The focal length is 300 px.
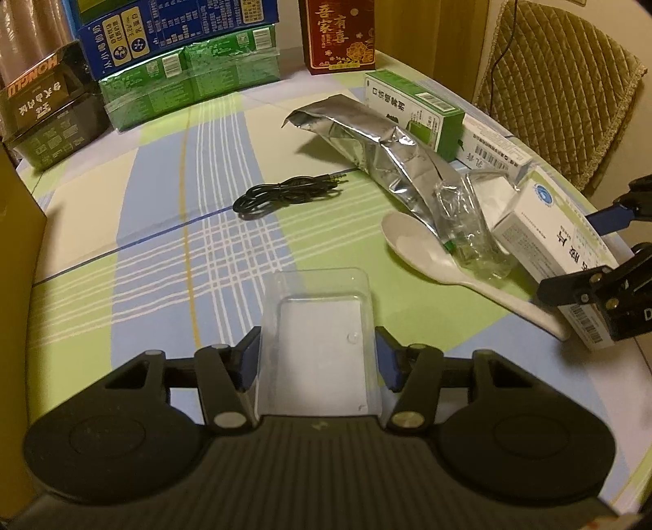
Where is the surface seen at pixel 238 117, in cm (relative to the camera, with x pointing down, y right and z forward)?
(-17.5, -10.0, 33.7)

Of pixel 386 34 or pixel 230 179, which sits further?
pixel 386 34

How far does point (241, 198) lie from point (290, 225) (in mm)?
48

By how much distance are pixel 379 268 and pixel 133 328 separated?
175mm

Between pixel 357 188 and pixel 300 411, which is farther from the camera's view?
pixel 357 188

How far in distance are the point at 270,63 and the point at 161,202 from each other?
0.885ft

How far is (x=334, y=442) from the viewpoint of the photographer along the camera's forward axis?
54mm

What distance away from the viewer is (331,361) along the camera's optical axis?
0.15m

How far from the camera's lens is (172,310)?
0.19 m

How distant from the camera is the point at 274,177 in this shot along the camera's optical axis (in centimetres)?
26.2

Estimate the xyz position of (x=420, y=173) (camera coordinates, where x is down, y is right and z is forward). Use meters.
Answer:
(-0.059, 0.069, 0.196)

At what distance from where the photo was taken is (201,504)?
3.5 cm

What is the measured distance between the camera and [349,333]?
15.9 centimetres

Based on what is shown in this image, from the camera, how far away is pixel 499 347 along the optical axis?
15.7 centimetres

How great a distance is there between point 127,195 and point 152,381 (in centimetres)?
26.7

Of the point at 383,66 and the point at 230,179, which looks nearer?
the point at 230,179

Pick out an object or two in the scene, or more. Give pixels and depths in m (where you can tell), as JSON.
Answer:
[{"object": "checked tablecloth", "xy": [171, 228], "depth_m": 0.232}, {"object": "clear plastic tray", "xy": [316, 326]}]

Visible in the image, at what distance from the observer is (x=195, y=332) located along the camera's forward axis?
0.18m
